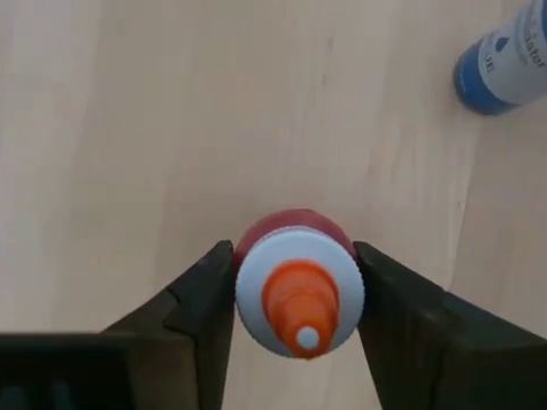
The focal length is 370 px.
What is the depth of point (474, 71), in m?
0.152
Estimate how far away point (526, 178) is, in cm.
16.8
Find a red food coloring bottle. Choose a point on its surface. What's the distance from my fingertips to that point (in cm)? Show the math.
Where the fingertips would meet: pixel (289, 268), depth ≈ 10.9 cm
Red food coloring bottle: pixel (297, 234), depth ≈ 8.1 cm
Ahead = object depth − fingertip depth = 8.1 − 10.9 = -2.8 cm
Right of the fingertips ≈ -0.1 cm
Down from the fingertips ≈ -1.2 cm
Distance = √(ahead² + right² + down²) = √((-2.8)² + (-0.1)² + (-1.2)²) = 3.0 cm
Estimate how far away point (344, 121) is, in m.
0.175
